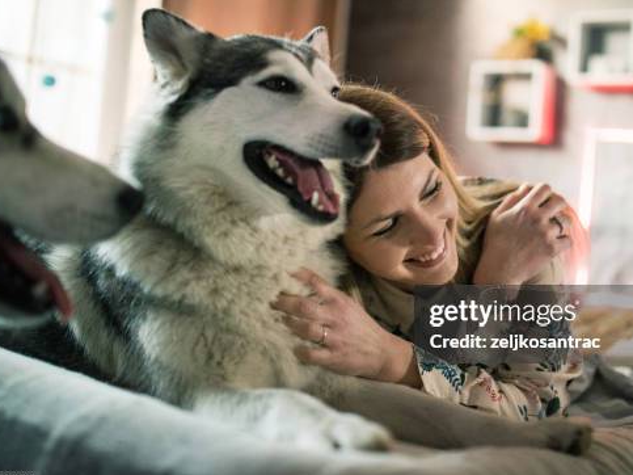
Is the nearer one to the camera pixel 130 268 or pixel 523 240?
pixel 130 268

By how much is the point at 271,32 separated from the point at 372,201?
219cm

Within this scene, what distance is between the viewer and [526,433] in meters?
0.81

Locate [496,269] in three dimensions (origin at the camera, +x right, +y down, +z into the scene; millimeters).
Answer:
(301, 54, 1171)

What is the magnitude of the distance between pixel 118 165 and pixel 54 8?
5.32 ft

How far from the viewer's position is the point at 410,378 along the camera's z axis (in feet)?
3.43

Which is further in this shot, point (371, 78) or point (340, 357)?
point (371, 78)

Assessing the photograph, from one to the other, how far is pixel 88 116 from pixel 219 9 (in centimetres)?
66

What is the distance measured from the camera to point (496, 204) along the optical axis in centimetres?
136

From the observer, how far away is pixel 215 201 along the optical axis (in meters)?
0.92

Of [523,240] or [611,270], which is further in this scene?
[611,270]

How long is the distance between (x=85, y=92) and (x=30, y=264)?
79.5 inches

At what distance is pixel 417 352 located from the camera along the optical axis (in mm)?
1045

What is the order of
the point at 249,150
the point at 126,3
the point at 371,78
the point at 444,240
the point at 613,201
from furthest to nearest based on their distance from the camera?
the point at 371,78 → the point at 613,201 → the point at 126,3 → the point at 444,240 → the point at 249,150

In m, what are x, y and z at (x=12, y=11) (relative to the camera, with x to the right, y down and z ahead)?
(-0.94, -0.70, 2.21)

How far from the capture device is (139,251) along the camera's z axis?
919 mm

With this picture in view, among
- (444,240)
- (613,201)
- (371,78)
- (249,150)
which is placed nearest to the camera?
(249,150)

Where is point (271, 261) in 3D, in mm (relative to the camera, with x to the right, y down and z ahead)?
(-59, 32, 942)

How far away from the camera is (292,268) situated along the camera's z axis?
0.96 meters

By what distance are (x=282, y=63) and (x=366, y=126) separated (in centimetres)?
17

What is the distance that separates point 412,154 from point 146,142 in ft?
1.33

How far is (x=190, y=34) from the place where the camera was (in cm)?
94

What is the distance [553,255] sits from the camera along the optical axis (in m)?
1.22
